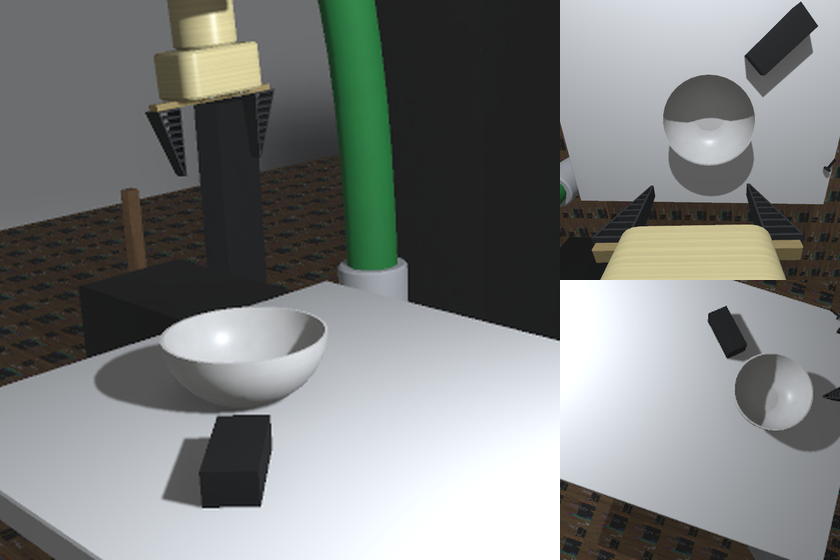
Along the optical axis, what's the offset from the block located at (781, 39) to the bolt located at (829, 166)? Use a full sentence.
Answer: Relative to the block located at (781, 39), the bolt located at (829, 166) is further back by 0.093 m.
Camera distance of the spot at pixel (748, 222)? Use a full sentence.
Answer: The estimated depth of the spot at pixel (748, 222) from the camera is 1.600 m.
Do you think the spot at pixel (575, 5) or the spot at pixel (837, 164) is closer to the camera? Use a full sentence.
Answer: Between the spot at pixel (575, 5) and the spot at pixel (837, 164), the one more in the foreground is the spot at pixel (575, 5).
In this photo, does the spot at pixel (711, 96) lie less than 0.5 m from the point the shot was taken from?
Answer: yes
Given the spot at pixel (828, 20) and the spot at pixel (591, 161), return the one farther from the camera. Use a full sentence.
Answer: Of the spot at pixel (828, 20) and the spot at pixel (591, 161), the camera is farther from the spot at pixel (591, 161).
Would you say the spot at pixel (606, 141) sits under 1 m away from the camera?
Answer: yes
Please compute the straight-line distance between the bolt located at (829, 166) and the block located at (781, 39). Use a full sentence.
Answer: The 3D distance between the bolt located at (829, 166) and the block located at (781, 39) comes to 0.275 m.
